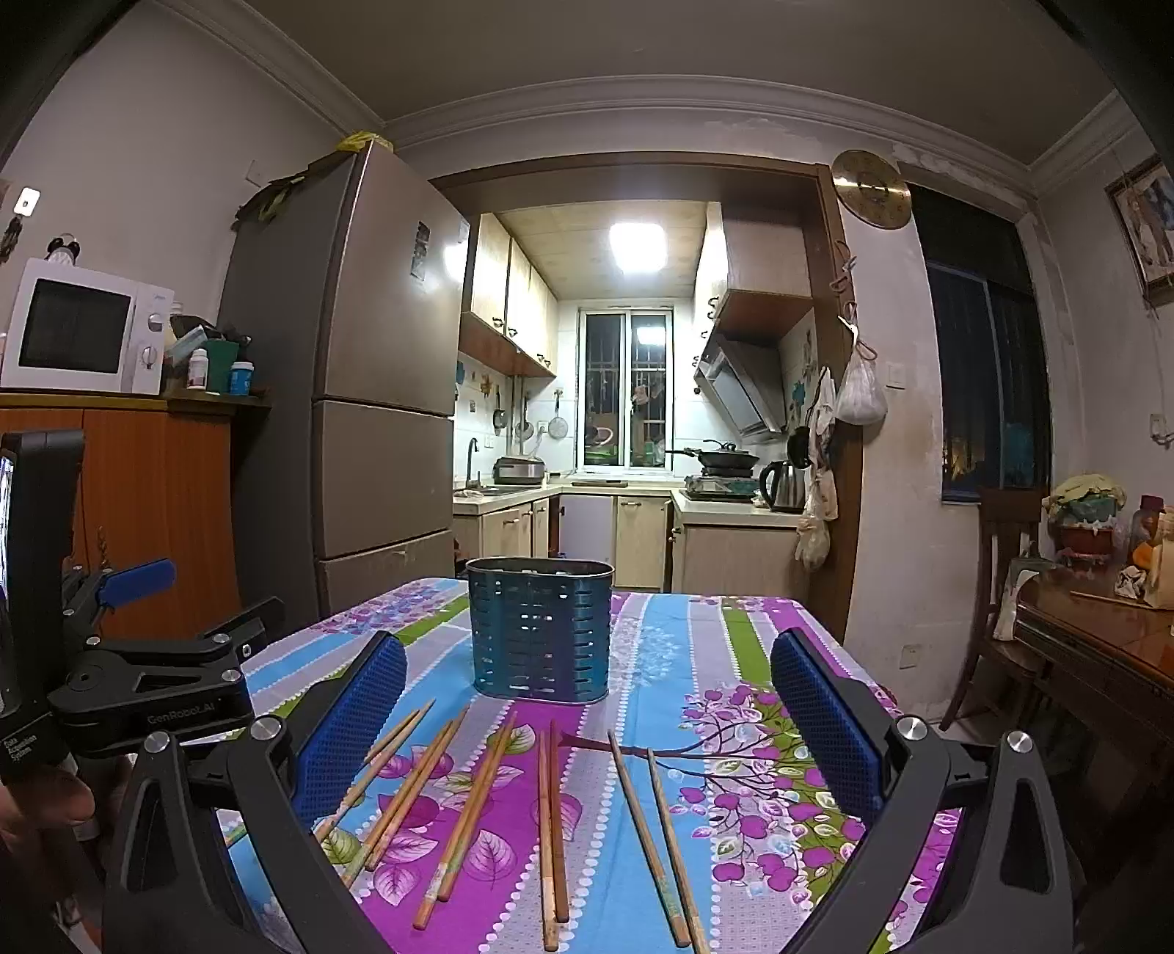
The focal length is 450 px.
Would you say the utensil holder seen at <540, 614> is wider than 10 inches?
no
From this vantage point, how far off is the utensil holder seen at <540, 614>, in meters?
0.428 meters
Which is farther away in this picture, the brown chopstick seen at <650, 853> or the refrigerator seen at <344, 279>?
the refrigerator
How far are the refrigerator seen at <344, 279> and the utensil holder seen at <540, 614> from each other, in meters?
0.871 meters
